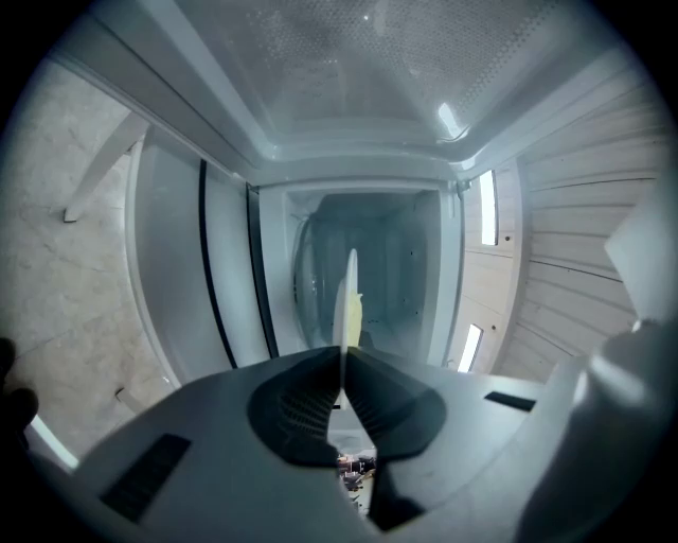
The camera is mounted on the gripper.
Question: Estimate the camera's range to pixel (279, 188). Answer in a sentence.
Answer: The distance between the camera and pixel (279, 188) comes out to 143 millimetres.

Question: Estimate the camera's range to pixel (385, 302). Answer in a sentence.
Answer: The distance between the camera and pixel (385, 302) comes out to 407 millimetres.

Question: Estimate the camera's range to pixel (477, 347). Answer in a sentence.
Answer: The distance between the camera and pixel (477, 347) comes out to 1418 millimetres.

